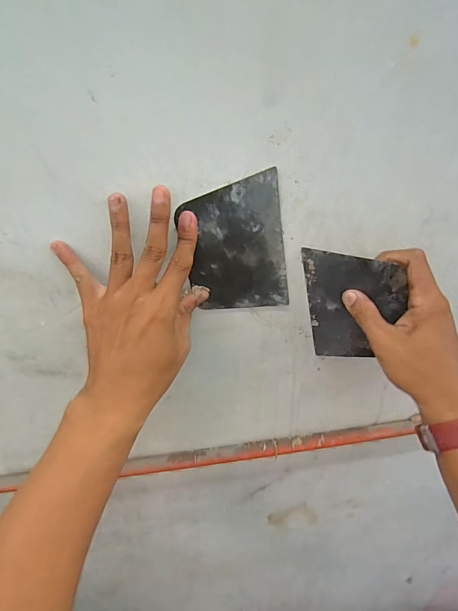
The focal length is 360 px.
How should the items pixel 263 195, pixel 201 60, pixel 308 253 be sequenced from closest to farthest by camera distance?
pixel 201 60 < pixel 263 195 < pixel 308 253

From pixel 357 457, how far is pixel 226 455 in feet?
0.77

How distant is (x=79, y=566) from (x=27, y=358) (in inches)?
8.06

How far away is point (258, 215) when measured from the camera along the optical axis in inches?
13.22

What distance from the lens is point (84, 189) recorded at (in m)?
0.30

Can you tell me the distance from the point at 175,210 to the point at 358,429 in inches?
16.28

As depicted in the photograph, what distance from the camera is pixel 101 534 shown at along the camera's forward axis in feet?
1.96

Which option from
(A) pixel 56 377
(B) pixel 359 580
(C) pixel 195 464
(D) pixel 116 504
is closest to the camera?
(A) pixel 56 377

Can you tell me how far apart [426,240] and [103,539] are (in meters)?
0.67

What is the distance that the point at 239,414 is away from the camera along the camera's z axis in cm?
47.5

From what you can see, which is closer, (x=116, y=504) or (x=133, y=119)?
(x=133, y=119)

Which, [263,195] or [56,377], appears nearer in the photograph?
[263,195]

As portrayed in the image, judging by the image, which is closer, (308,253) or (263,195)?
(263,195)

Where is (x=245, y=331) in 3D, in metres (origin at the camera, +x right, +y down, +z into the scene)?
(0.019, 0.030, 0.405)

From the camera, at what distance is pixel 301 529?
687 mm

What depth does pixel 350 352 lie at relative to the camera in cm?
41.5

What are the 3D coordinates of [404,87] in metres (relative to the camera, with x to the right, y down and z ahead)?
(0.144, -0.180, 0.295)

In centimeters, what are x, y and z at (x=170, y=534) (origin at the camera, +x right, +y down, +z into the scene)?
(-10.3, 40.2, 62.6)

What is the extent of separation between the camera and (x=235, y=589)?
2.660 ft

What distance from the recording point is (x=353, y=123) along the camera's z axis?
11.90 inches

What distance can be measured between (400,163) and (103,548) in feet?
2.41

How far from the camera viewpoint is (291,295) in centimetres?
38.7

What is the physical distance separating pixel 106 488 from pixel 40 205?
242 millimetres
